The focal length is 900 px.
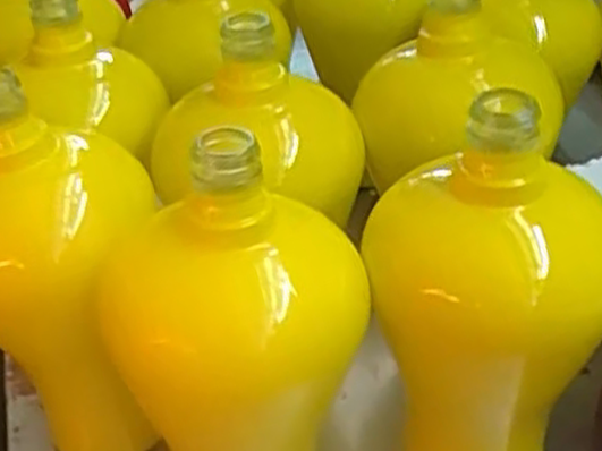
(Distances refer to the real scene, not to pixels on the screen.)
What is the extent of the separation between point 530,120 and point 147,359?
0.17 m

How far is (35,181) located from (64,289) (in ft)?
0.17

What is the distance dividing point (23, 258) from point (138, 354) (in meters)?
0.07

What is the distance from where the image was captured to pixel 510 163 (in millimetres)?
348

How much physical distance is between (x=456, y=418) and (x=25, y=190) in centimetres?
21.4

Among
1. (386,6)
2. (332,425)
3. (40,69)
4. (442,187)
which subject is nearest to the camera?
(442,187)

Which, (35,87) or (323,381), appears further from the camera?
(35,87)

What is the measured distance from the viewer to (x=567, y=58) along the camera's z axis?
0.54 m

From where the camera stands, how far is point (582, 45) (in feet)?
1.76

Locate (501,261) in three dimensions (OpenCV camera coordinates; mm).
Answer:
(77, 14, 350)

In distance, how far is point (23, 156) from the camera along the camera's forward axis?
0.38 meters

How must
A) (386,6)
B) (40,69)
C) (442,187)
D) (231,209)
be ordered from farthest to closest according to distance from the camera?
(386,6)
(40,69)
(442,187)
(231,209)

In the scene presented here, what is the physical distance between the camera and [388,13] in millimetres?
626

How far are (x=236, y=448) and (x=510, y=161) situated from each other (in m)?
0.16

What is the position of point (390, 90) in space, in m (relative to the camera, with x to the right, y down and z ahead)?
(0.047, -0.071, 0.470)

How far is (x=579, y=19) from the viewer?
1.723ft

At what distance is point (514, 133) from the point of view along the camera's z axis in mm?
341

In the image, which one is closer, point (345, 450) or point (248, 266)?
point (248, 266)

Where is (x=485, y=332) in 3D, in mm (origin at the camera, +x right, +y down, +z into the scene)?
(74, 43, 363)

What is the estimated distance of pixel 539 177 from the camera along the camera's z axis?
349 mm

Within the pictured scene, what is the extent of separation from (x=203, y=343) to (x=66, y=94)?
0.20 m

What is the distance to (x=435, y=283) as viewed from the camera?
1.190 feet

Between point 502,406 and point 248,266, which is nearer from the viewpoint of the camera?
point 248,266
